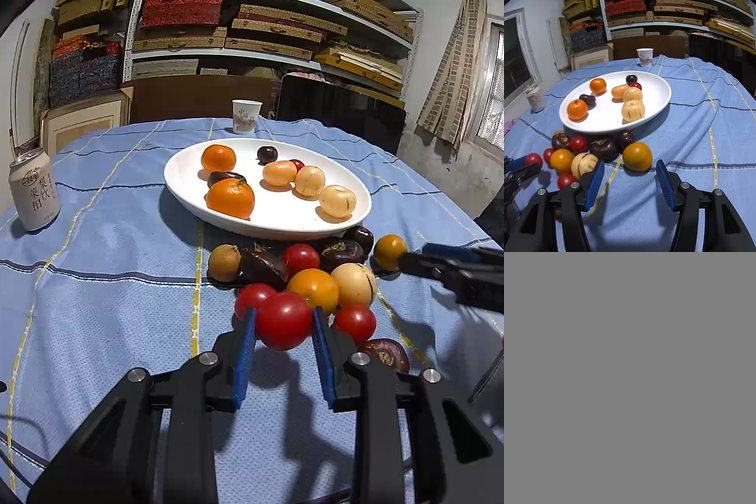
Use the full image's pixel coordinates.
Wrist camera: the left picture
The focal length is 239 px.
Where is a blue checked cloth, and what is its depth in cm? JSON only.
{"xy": [112, 271], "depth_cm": 16.4}
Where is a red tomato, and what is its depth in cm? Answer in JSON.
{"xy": [284, 321], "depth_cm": 10.8}
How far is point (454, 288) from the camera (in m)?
0.12
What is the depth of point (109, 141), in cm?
40.4
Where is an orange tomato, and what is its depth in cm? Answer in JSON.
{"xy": [312, 288], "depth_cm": 15.0}
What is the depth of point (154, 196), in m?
0.26
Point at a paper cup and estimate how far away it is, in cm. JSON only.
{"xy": [247, 116], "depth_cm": 48.9}
